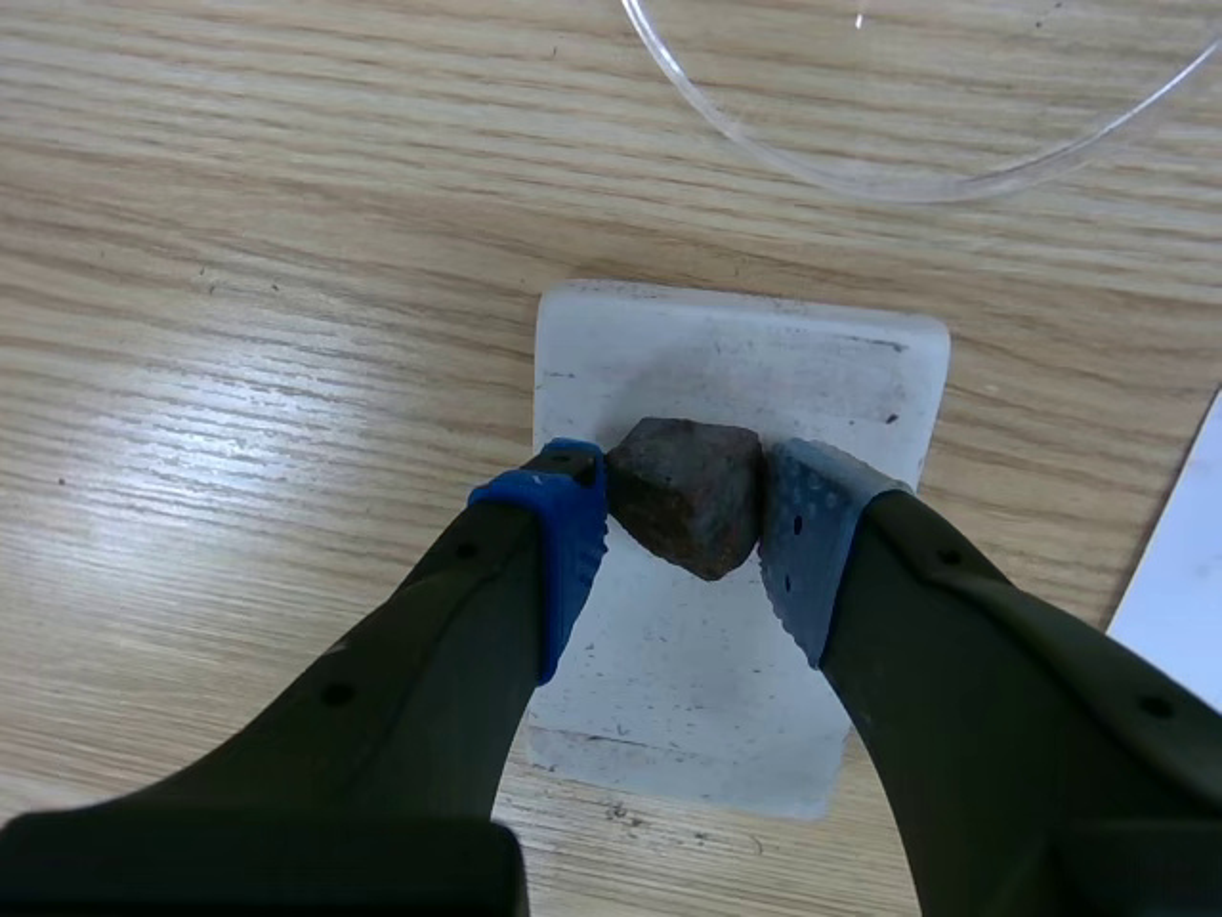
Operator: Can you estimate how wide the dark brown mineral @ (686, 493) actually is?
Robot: 2.8 cm
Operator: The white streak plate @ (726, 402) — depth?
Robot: 11.7 cm
